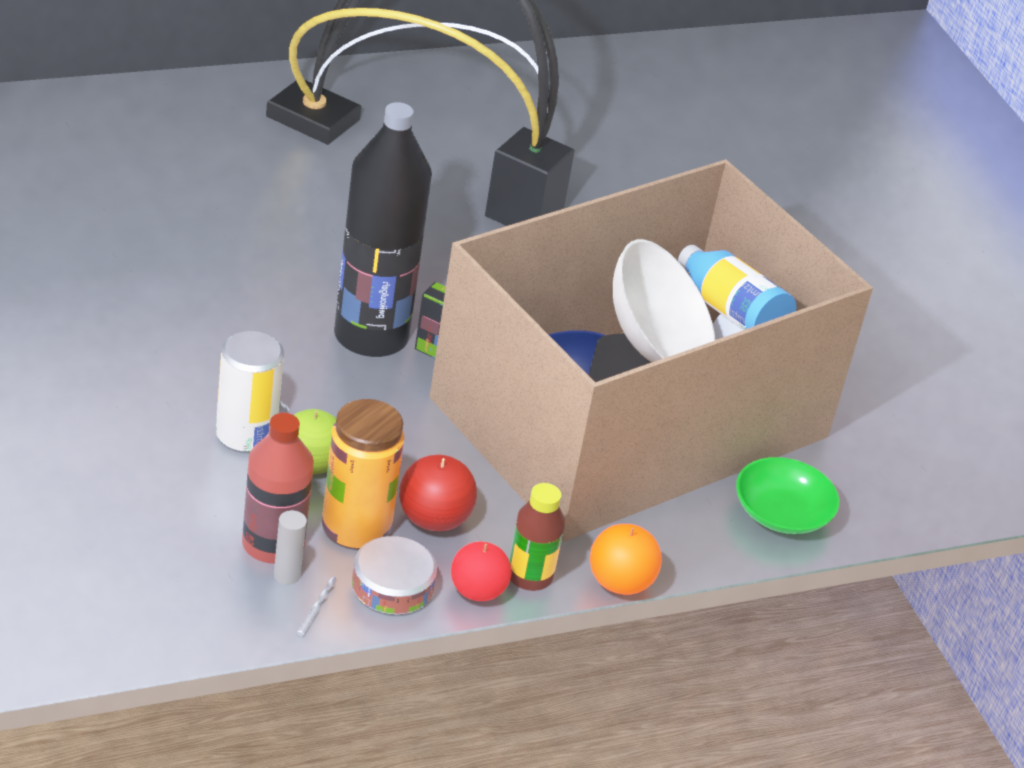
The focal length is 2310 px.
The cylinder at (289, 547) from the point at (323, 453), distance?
0.16 m
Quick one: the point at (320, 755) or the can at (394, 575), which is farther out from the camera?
The point at (320, 755)
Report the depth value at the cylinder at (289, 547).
2.32 m
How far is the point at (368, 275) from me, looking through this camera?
2.57 m
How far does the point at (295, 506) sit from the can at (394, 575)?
0.12 m
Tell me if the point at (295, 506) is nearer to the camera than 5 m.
Yes
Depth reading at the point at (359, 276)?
2.58 m
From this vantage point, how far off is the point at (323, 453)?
2.45 m
